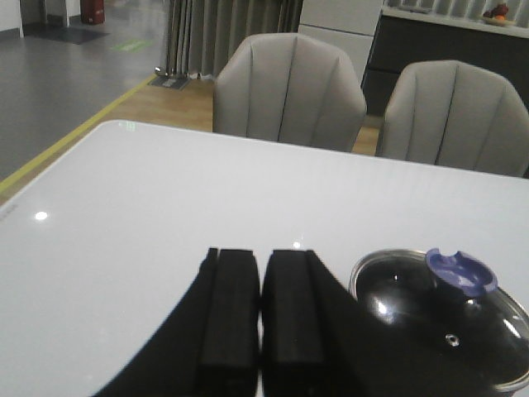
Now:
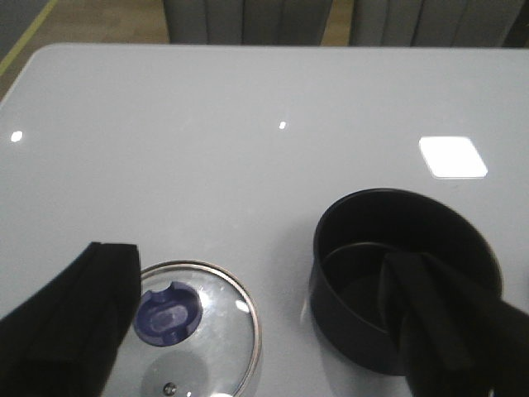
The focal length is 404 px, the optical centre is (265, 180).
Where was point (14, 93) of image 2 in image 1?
[80, 148]
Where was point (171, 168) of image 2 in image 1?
[209, 224]
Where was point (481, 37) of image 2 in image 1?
[499, 171]
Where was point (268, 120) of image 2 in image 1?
[301, 199]
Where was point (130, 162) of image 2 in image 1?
[172, 213]
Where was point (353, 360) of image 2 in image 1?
out of view
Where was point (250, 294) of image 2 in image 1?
hidden
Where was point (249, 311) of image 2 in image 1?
hidden
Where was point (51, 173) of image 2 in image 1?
[101, 212]
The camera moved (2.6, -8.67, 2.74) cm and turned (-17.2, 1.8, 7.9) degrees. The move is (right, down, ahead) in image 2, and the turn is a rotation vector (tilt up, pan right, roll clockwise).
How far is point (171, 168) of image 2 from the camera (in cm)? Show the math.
Same point in image 1: (209, 224)
Lens distortion: small
With the camera's turn undone = (209, 224) rotated by (17.2, -1.8, -7.9) degrees = (194, 110)
Shift in y = 110 - 168 = -58 px
Pixels from centre = 110 - 180 = -70 px
Depth = (focal length · move down - pixels from centre · move ahead) / shift = (404 · (-8.67) - (-70) · 2.74) / (-58) = (-3502.68 - (-191.8)) / (-58) = -3310.88 / (-58) = 57.1 cm
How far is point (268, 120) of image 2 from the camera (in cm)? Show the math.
Same point in image 1: (301, 199)
Lens distortion: small
With the camera's turn undone = (301, 199) rotated by (17.2, -1.8, -7.9) degrees = (283, 71)
Shift in y = 71 - 120 = -49 px
Pixels from centre = 71 - 180 = -109 px
Depth = (focal length · move down - pixels from centre · move ahead) / shift = (404 · (-8.67) - (-109) · 2.74) / (-49) = (-3502.68 - (-298.66)) / (-49) = -3204.02 / (-49) = 65.4 cm
